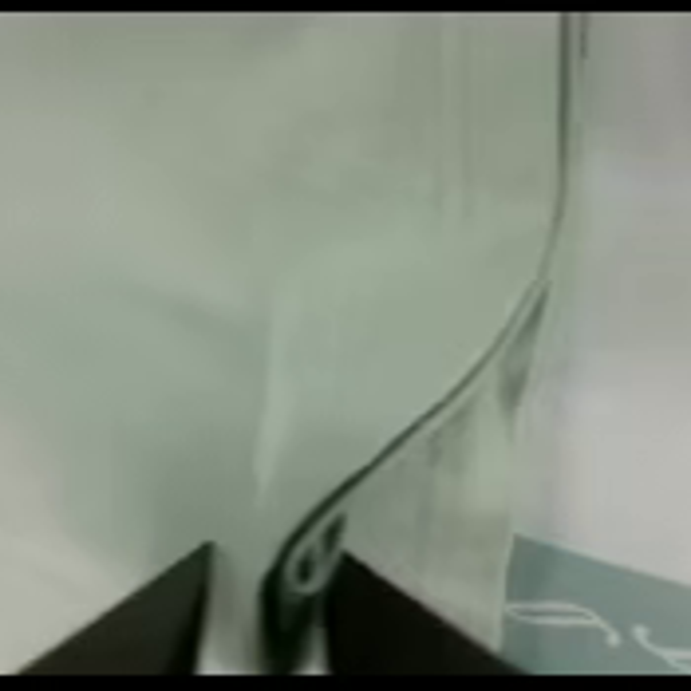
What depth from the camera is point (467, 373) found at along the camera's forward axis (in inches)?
7.85

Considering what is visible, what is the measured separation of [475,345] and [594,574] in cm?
6.7

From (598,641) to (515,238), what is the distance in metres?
0.11

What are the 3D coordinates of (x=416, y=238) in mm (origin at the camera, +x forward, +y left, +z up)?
(193, -15, 22)

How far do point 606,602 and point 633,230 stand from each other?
0.302 feet

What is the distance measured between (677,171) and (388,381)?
0.235 feet

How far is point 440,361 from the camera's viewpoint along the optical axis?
0.20 m

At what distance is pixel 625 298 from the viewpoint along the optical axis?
0.19 metres

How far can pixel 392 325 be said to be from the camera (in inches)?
7.95

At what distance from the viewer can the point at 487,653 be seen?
0.459ft

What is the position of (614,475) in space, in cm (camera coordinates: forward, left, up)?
(20.7, -5.9, -2.9)

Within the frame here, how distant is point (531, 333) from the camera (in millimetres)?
191

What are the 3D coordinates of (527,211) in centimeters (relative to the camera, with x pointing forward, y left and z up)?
(18.2, -3.5, 2.6)

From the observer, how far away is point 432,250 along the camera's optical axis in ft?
0.63

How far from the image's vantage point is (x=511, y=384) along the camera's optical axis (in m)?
0.20

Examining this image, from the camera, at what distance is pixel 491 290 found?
7.51 inches

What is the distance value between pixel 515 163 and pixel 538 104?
0.038 feet

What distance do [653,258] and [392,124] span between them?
0.06m
